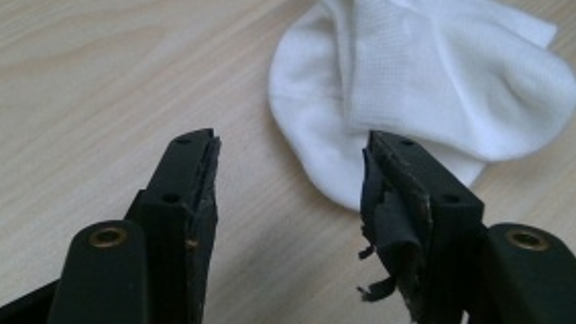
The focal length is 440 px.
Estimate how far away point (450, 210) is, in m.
0.066
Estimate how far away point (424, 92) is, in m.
0.134
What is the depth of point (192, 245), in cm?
7.3
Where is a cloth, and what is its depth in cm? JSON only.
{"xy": [414, 60], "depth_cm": 13.6}
